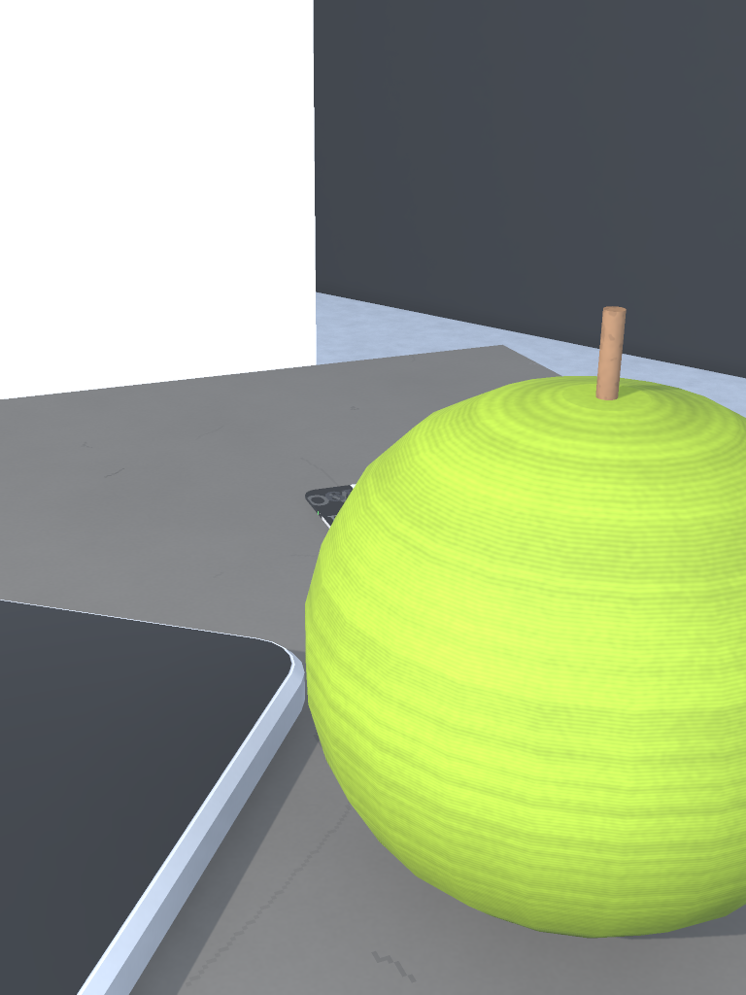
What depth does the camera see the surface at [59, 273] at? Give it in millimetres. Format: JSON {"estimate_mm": 538}
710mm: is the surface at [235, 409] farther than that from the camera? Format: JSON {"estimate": false}
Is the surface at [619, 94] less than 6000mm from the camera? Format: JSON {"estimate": true}
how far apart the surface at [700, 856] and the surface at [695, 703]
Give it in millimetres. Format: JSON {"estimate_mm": 17}
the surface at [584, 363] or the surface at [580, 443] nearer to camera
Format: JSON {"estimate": "surface at [580, 443]"}
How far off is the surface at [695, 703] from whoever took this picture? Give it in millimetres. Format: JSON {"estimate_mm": 114}
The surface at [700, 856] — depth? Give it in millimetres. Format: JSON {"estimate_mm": 119}
